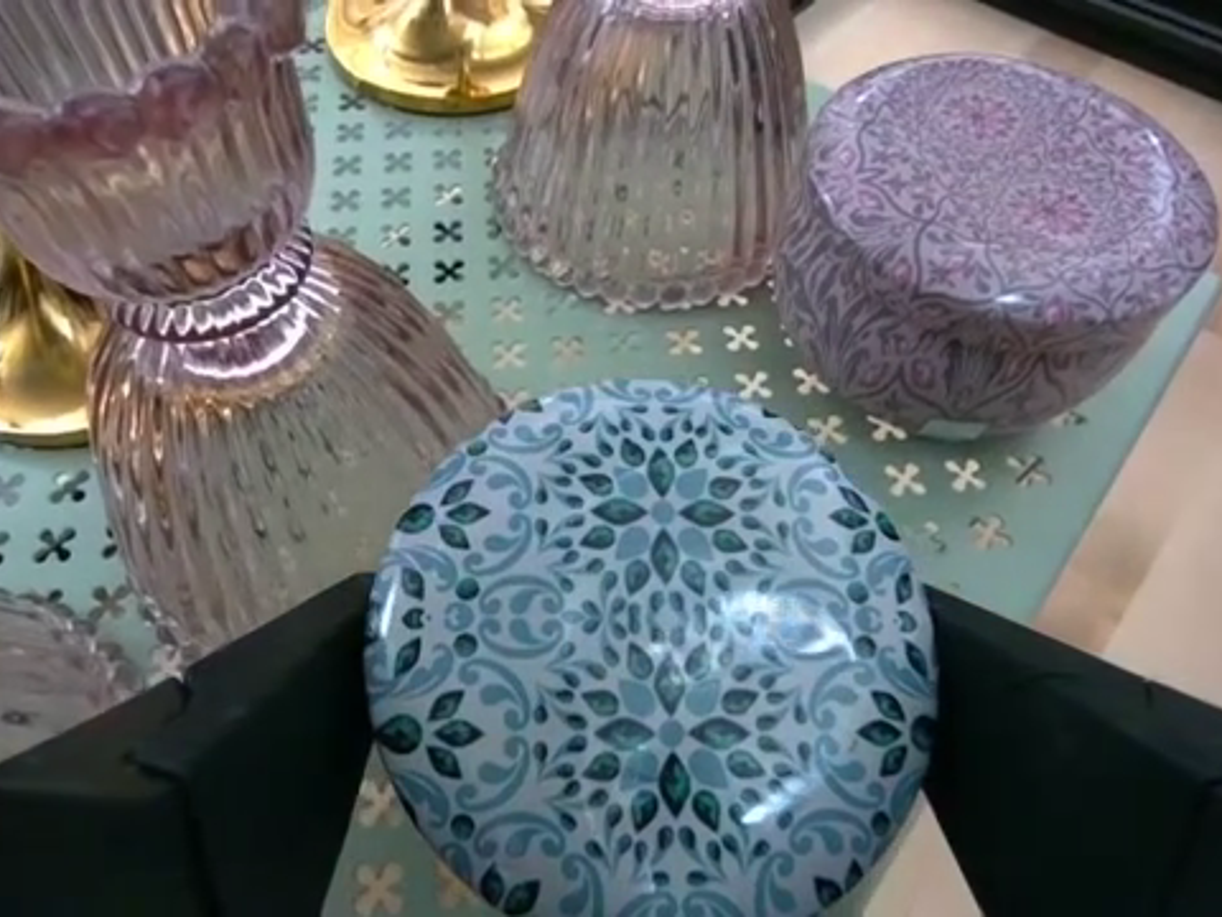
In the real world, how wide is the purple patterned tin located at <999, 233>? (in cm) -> 5.4
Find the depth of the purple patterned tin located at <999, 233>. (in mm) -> 115
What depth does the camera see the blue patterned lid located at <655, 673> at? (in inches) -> 3.1
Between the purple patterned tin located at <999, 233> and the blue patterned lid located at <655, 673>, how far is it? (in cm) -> 8.2
